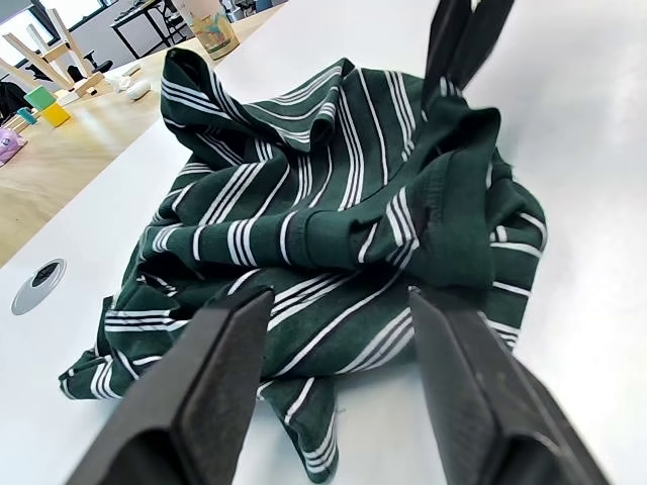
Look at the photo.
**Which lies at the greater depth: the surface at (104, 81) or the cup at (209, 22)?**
the surface at (104, 81)

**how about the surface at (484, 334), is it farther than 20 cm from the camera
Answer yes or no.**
no

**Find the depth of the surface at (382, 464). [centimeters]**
10.6 cm

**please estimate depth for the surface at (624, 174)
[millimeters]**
134 mm

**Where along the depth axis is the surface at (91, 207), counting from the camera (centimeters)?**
33.2 cm

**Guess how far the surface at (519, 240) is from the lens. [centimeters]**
11.6 cm

